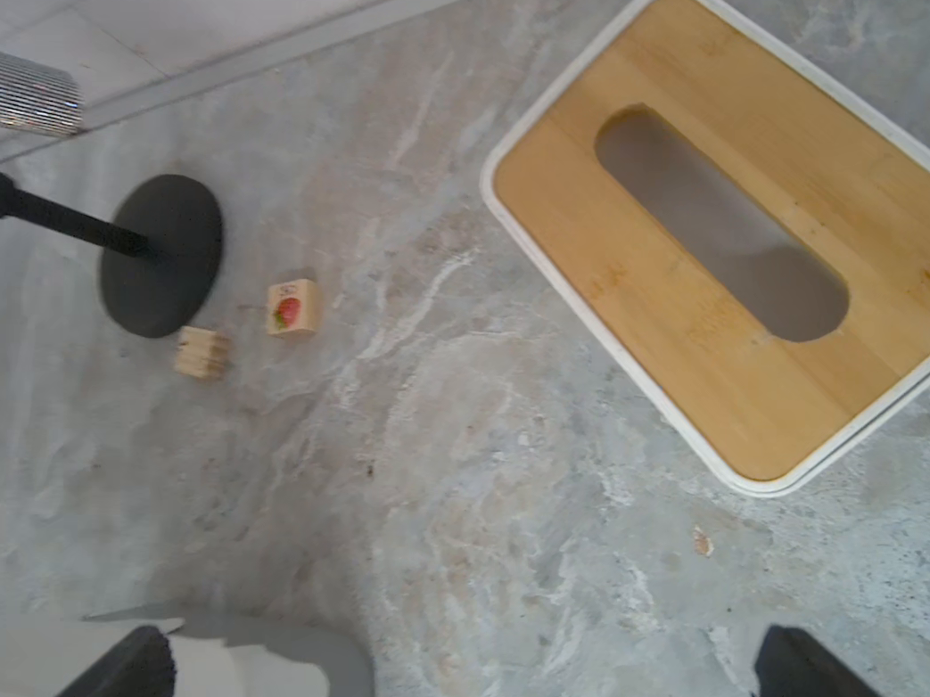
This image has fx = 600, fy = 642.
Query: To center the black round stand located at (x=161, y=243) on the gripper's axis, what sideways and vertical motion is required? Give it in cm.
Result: left: 22.8 and down: 6.8
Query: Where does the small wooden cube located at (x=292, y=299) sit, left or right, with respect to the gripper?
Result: left
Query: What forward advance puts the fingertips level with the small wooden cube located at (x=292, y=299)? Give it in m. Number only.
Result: 0.280
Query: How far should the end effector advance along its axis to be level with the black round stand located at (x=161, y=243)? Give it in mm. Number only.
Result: 354
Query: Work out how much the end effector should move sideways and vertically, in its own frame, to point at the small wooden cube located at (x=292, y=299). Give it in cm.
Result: left: 11.3 and down: 7.6
